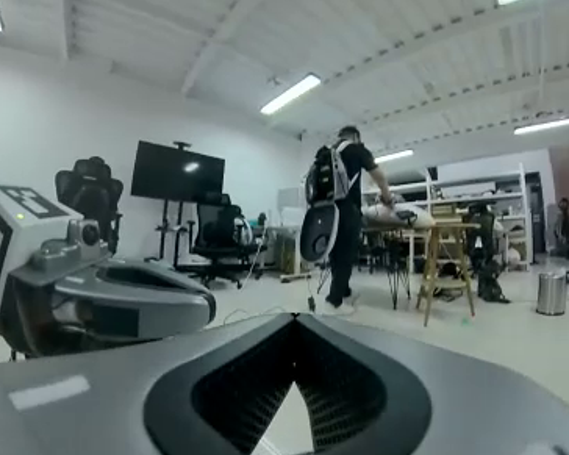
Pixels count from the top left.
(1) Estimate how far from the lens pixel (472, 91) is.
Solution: Roughly 267 cm.
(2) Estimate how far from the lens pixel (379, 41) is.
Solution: Roughly 221 cm.
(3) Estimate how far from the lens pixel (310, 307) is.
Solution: Roughly 202 cm.
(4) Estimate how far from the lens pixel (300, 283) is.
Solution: Roughly 311 cm.
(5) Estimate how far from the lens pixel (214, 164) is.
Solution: Roughly 331 cm.
